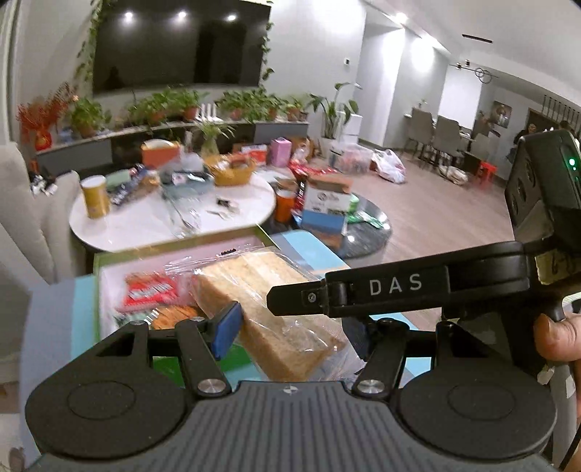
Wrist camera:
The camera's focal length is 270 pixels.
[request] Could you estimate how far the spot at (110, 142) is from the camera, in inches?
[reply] 68.2 inches
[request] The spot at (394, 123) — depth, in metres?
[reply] 3.948 metres
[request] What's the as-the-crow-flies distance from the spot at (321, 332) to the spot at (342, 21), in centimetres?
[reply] 368.2 centimetres
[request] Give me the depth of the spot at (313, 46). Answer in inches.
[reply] 98.5 inches
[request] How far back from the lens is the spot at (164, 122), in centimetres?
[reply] 199.9 centimetres
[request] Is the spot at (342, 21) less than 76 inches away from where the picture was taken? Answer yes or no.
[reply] No
